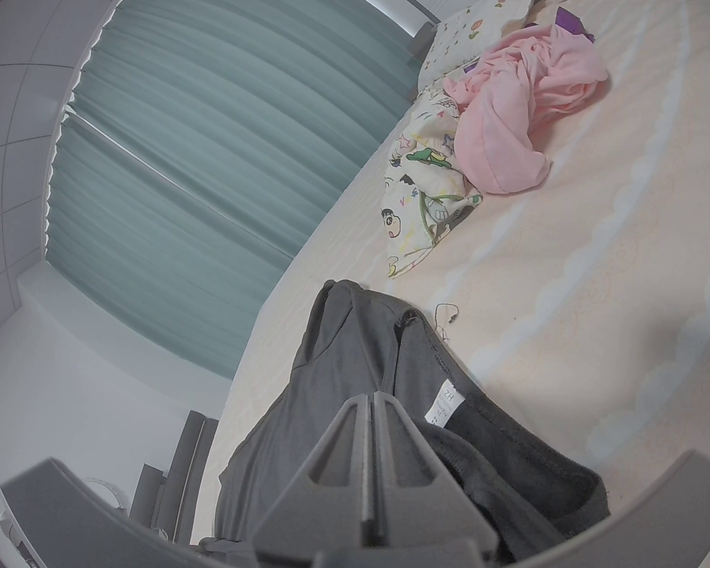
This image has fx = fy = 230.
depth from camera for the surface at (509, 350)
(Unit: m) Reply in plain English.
I'd estimate 0.12 meters.
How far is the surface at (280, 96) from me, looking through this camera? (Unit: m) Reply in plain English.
About 1.17 meters from the camera.
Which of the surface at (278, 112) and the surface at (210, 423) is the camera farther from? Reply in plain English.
The surface at (210, 423) is further.
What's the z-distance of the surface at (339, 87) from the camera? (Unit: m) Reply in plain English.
Roughly 1.19 meters.
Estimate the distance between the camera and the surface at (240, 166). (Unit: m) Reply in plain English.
1.34 meters or so.
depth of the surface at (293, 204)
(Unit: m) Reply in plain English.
Estimated at 1.53 meters.
